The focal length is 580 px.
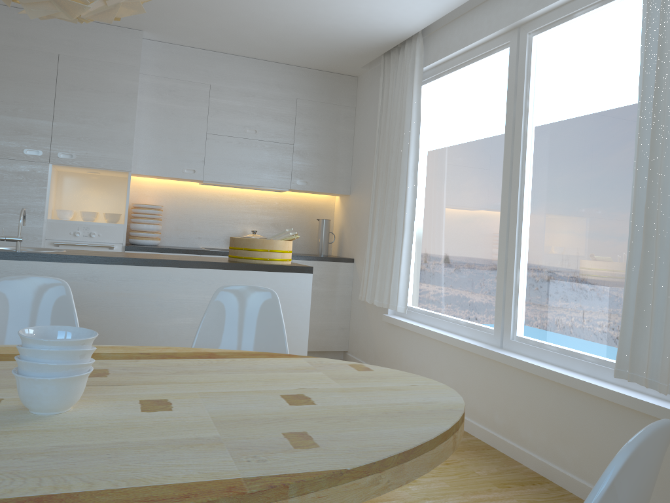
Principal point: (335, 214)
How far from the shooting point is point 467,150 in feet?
12.9

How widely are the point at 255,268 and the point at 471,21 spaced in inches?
85.8

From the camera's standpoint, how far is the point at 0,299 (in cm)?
213

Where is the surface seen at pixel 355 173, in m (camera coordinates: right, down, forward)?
(0.20, -0.39, 5.49)

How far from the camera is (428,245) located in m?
4.32

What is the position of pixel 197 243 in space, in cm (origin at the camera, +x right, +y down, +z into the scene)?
(-129, 27, 543)

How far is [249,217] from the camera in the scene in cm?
562

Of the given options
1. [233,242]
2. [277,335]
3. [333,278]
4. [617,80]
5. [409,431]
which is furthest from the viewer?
[333,278]

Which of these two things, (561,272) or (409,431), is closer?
(409,431)

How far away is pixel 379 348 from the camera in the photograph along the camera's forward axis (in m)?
4.73

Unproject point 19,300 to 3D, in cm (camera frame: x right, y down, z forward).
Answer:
(-117, 32, 216)

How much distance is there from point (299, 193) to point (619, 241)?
11.6 feet

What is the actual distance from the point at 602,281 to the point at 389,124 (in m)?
2.36

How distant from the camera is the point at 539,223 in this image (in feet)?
10.6

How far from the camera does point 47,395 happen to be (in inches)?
44.6

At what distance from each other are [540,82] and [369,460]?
2.80 meters

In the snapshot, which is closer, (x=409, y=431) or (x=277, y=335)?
(x=409, y=431)

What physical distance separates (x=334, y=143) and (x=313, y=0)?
5.91ft

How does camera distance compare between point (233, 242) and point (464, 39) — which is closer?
point (233, 242)

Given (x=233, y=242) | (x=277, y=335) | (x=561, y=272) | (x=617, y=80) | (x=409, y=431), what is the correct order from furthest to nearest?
(x=233, y=242), (x=561, y=272), (x=617, y=80), (x=277, y=335), (x=409, y=431)

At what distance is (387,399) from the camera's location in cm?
144

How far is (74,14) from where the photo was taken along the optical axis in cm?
134

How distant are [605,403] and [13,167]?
422cm
